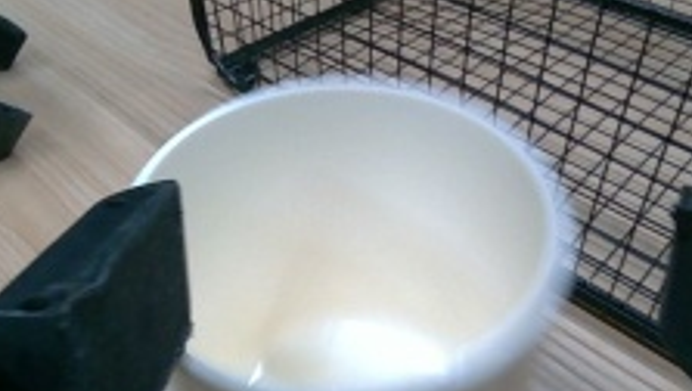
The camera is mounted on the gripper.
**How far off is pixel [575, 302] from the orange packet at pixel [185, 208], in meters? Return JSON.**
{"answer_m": null}

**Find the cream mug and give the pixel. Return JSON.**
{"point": [364, 330]}

